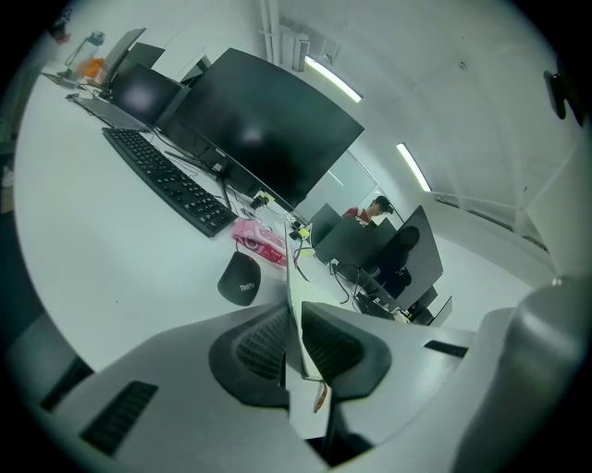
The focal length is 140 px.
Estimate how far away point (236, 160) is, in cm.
41.0
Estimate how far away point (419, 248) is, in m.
0.534
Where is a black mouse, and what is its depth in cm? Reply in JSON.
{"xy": [242, 279], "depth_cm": 17.7}
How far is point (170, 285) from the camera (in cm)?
11.4
